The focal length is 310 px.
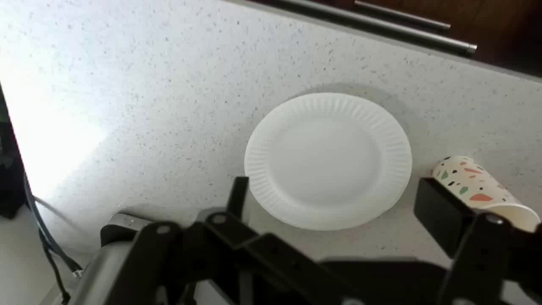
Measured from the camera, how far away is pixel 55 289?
60.5 centimetres

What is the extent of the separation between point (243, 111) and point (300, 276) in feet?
1.039

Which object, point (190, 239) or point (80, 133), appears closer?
point (190, 239)

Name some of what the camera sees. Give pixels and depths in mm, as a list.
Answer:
- tapered white paper cup (470,182): 341 mm

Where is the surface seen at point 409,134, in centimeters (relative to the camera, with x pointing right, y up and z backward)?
(16.7, 2.3, -38.2)

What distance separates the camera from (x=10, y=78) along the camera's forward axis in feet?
1.298

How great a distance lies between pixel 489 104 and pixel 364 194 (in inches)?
7.20

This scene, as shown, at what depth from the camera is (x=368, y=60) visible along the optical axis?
0.334 meters

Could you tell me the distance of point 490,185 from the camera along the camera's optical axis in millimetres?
331

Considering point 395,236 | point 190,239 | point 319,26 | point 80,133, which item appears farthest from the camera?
point 395,236

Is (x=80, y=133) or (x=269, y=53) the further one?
(x=80, y=133)

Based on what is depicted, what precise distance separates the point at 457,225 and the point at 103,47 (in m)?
0.387

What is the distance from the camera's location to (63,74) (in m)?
0.383

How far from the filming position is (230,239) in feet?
0.336

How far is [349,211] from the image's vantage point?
45.0 centimetres

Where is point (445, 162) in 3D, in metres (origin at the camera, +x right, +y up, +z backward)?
(0.217, -0.011, -0.391)

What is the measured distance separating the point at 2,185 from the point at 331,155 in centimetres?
66.6

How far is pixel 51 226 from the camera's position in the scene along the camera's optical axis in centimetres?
55.3
